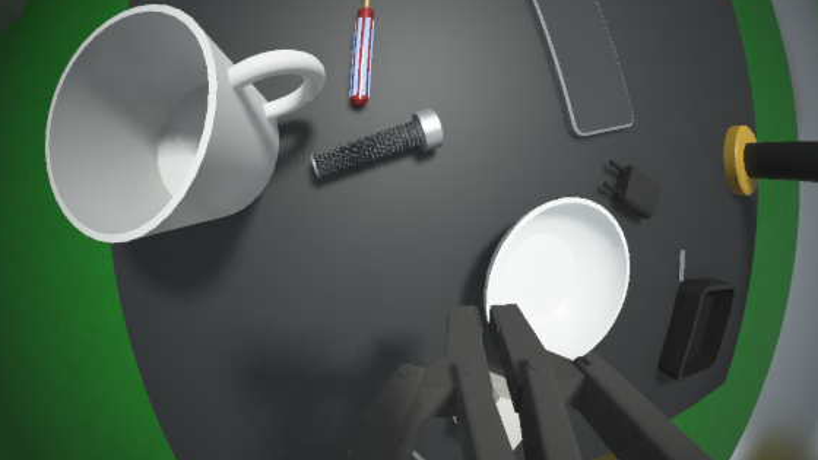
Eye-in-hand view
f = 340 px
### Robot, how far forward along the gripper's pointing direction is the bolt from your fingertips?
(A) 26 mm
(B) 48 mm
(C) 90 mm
(C)

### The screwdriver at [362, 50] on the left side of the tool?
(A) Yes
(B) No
(A)

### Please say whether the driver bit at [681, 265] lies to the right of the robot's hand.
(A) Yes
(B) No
(A)

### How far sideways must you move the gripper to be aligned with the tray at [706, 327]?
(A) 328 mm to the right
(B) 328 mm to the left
(A)

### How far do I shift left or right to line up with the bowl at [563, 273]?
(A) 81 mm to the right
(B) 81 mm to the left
(A)

